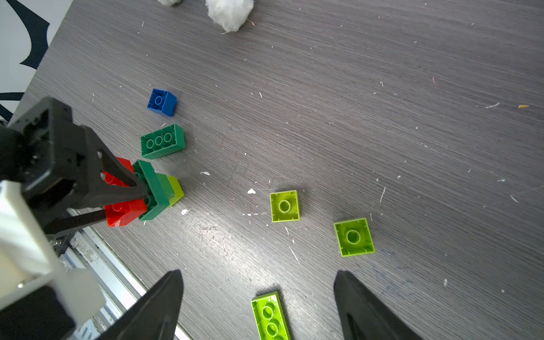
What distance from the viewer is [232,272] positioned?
0.246 metres

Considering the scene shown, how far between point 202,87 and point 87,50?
31.0 cm

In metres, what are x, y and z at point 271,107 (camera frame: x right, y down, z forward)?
(0.013, -0.083, 0.263)

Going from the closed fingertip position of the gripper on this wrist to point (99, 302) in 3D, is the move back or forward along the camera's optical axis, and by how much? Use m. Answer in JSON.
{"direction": "forward", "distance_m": 0.028}

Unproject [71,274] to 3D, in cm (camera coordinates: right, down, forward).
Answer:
(-11.7, 5.9, 11.7)

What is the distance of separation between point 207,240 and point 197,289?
0.201 ft

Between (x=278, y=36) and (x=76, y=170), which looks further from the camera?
(x=278, y=36)

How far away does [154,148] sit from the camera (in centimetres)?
28.8

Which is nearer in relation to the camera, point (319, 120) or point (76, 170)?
point (76, 170)

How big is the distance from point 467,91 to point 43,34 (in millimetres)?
826

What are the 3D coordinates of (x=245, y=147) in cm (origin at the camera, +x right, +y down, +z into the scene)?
(-2.4, -3.1, 26.6)

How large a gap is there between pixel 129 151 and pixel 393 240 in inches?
15.71

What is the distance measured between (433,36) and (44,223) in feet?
1.334

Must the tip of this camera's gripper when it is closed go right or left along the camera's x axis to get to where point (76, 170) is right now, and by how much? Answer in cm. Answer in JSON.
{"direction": "left", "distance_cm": 12.5}

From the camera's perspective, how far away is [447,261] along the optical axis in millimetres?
187

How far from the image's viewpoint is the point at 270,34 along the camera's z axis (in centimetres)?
28.0

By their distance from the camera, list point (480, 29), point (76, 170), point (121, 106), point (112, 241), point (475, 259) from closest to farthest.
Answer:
point (76, 170) < point (475, 259) < point (480, 29) < point (112, 241) < point (121, 106)

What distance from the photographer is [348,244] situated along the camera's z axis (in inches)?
7.92

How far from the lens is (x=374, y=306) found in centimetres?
6.9

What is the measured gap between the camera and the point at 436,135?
0.205 meters

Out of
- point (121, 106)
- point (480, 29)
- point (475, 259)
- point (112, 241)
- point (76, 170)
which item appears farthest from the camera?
point (121, 106)

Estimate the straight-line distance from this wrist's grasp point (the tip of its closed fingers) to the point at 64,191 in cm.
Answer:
14.5

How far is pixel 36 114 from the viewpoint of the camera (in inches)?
5.28

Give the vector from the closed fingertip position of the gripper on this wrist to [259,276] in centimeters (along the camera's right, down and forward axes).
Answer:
(-0.4, 7.0, 14.0)

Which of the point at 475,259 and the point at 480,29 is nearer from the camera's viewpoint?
the point at 475,259

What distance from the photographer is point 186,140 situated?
0.296 m

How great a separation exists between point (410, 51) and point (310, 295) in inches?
11.40
